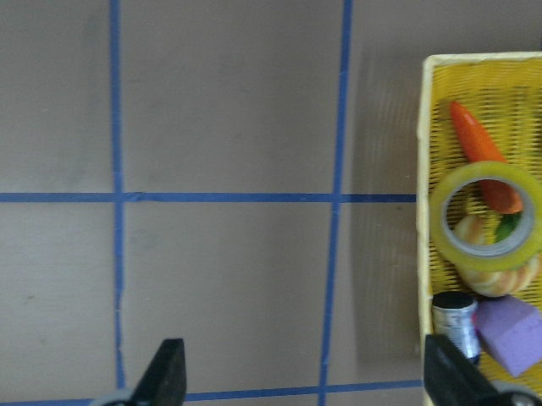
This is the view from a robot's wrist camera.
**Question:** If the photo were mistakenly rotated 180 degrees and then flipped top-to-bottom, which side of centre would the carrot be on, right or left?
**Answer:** left

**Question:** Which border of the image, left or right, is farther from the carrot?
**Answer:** left

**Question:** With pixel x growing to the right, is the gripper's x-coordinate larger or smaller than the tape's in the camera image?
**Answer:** smaller

